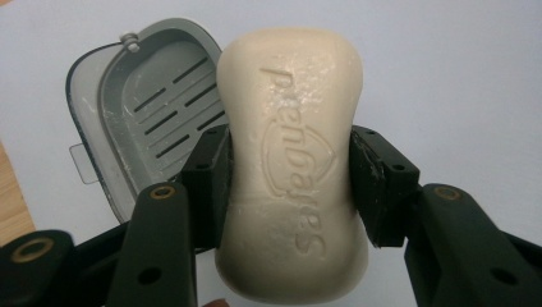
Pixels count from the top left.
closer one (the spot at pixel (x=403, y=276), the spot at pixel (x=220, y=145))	the spot at pixel (x=220, y=145)
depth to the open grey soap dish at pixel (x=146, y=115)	168 mm
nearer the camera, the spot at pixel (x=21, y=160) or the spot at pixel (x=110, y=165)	the spot at pixel (x=110, y=165)
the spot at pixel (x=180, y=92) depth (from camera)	163 mm
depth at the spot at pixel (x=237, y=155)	93 mm
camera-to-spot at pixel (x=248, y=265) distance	86 mm
